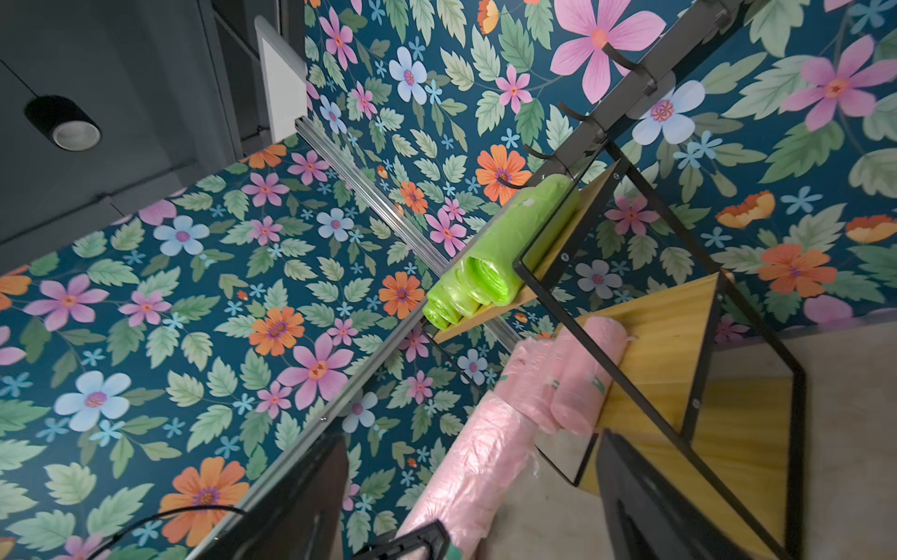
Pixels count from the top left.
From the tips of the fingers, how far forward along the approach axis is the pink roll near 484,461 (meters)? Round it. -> 0.10 m or so.
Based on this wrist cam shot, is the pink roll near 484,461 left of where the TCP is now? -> no
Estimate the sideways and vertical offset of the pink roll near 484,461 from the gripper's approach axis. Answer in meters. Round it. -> Go 0.02 m right and 0.15 m down.
